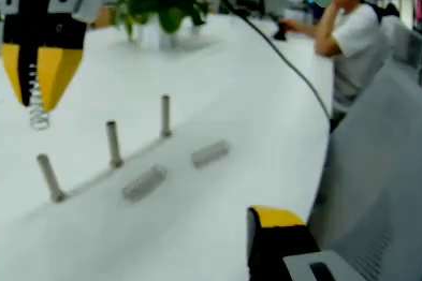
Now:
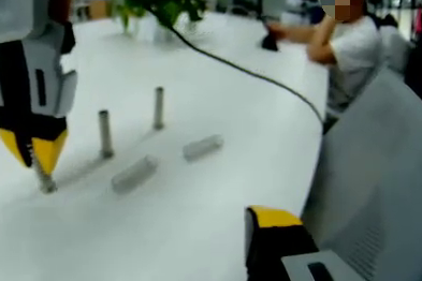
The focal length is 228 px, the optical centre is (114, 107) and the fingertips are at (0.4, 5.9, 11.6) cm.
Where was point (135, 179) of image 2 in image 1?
[144, 188]
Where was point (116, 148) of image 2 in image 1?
[125, 157]
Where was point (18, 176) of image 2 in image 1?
[28, 187]
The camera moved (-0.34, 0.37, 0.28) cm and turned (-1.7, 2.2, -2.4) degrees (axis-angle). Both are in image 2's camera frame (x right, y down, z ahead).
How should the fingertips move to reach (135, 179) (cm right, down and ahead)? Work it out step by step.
Same point in image 1: (144, 188)
Lens distortion: small
Corrected for the turn = (144, 188) rotated by (1.7, -2.2, 2.4) degrees = (132, 181)
Shift in x = 132 - 135 = -3 px, too small to triangulate
Estimated depth: about 22.5 cm
Right of the camera: about 2.1 cm
Down from the camera: about 7.4 cm
Offset = (right, down, depth) - fingertips = (2.1, 7.4, 22.5) - (0.4, 5.9, 11.6) = (1.7, 1.5, 10.9) cm
Would closing now pinch that exact spot? no
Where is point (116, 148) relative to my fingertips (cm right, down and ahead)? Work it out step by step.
Same point in image 1: (125, 157)
Lens distortion: small
Corrected for the turn = (125, 157) rotated by (1.7, -2.2, 2.4) degrees = (114, 150)
Shift in x = 114 - 116 = -2 px, too small to triangulate
Estimated depth: about 27.5 cm
Right of the camera = (x - centre x) * depth / focal length = (116 - 114) * 27.5 / 228 = 0.2 cm
Down from the camera = (y - centre y) * depth / focal length = (148 - 107) * 27.5 / 228 = 4.9 cm
Offset = (right, down, depth) - fingertips = (0.2, 4.9, 27.5) - (0.4, 5.9, 11.6) = (-0.2, -1.0, 15.9) cm
Would closing now pinch that exact spot? no
